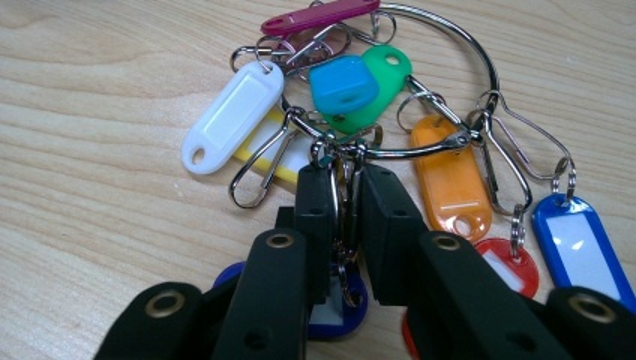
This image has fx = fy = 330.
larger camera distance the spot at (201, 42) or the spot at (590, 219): The spot at (201, 42)
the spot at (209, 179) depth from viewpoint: 11.7 cm
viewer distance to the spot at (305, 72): 13.5 cm
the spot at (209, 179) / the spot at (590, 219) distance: 13.3 cm
